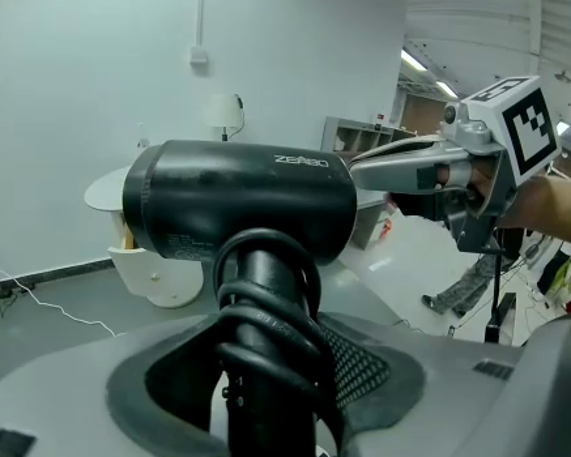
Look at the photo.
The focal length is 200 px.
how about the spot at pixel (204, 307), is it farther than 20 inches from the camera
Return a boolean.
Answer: true
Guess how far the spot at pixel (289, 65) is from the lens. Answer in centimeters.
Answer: That's 108.2 centimeters.
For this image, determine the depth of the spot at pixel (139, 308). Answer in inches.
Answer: 37.9 inches.
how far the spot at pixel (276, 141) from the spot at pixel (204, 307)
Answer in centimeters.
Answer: It comes to 122.1 centimeters.
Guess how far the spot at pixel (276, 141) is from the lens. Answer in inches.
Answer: I'd say 53.1 inches.
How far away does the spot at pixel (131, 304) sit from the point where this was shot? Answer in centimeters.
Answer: 96.5 centimeters.
